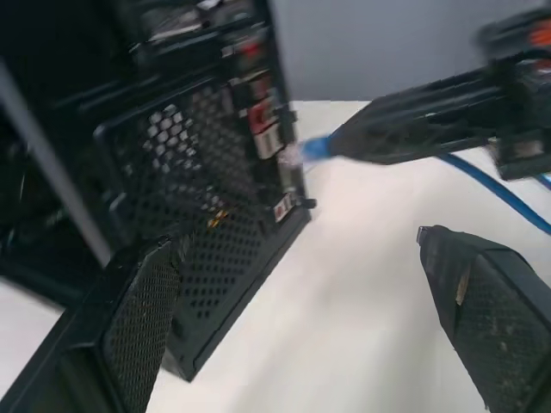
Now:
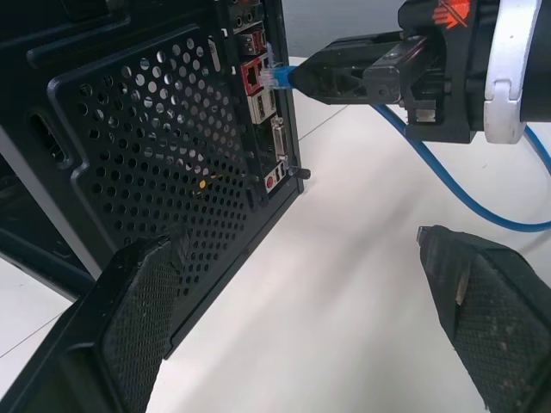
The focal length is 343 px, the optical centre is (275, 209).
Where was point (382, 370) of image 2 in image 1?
[397, 379]
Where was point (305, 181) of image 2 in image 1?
[311, 211]
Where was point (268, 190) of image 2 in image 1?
[278, 219]
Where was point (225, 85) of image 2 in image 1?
[237, 125]
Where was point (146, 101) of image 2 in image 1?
[170, 142]
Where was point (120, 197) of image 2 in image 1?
[149, 224]
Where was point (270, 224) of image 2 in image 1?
[282, 252]
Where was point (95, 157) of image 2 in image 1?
[131, 189]
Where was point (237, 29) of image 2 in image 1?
[246, 78]
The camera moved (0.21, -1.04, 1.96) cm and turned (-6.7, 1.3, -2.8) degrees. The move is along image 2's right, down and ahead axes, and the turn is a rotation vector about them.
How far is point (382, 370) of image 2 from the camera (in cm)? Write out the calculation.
Same point in image 1: (397, 379)
Lens distortion: small
Corrected for the turn = (397, 379) rotated by (6.7, -1.3, 2.8) degrees = (376, 336)
Disparity in y = 336 - 370 = -34 px
Pixels from centre = 336 - 209 = 127 px
Depth = (focal length × move down - pixels from centre × move ahead) / disparity = (343 × (-1.04) - 127 × 1.96) / (-34) = (-356.72 - 248.92) / (-34) = -605.64 / (-34) = 17.8 cm
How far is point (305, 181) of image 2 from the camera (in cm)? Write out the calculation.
Same point in image 1: (311, 211)
Lens distortion: small
Corrected for the turn = (311, 211) rotated by (6.7, -1.3, 2.8) degrees = (304, 172)
Disparity in y = 172 - 181 = -9 px, too small to triangulate
Depth by eye ≈ 32.9 cm
